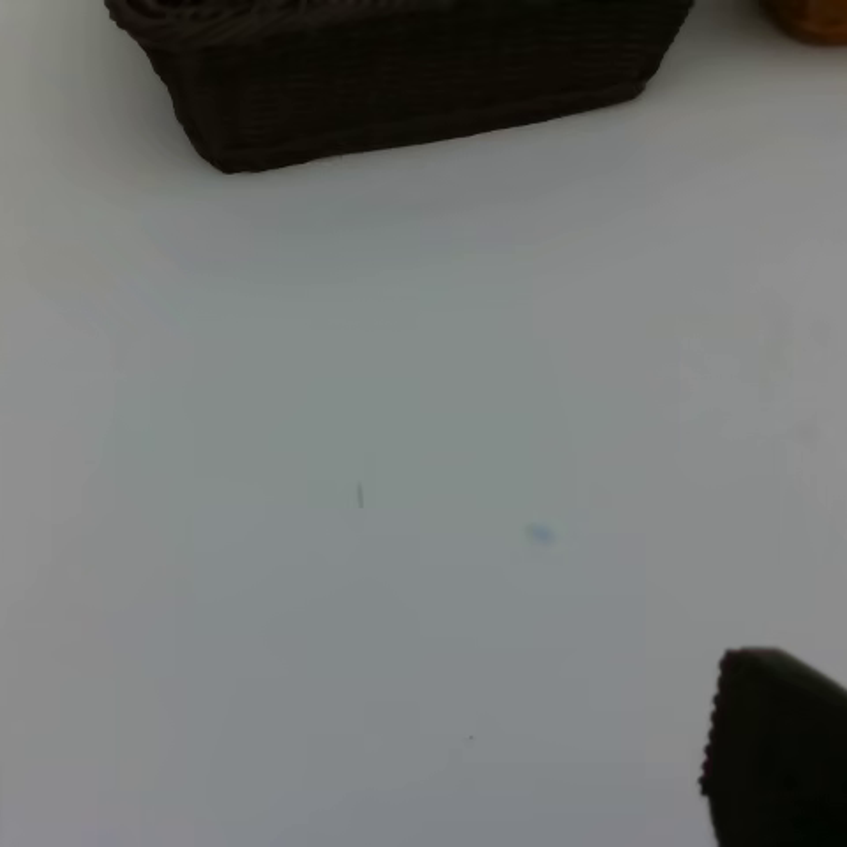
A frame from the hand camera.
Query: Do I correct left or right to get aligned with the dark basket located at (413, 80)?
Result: right
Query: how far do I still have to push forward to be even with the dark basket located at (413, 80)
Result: 43.7 cm
